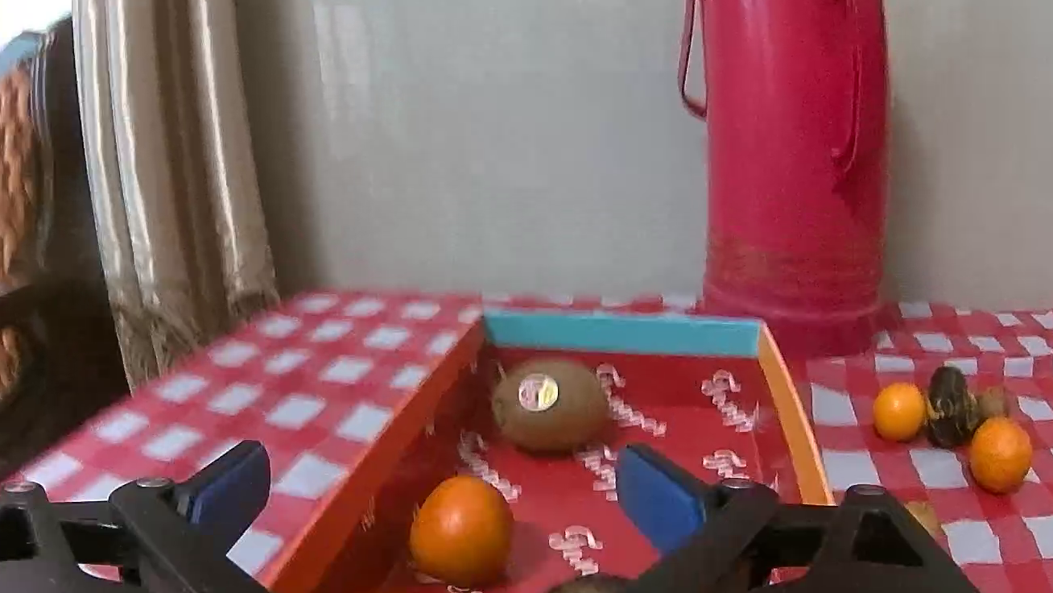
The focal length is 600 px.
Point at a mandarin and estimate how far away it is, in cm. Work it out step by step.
Location: (462, 531)
Endpoints: (414, 518), (511, 545)
Size in pixels = sqrt((511 - 414)^2 + (545 - 518)^2) = 101 px
Actual size: about 3.9 cm
Distance = focal length * actual size / size in pixels = 600 * 3.9 / 101 = 23.2 cm
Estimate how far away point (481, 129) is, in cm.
56.8
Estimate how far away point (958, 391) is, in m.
0.24
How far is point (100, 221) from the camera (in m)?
0.58
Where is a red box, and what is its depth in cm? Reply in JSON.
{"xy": [796, 418], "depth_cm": 21.6}
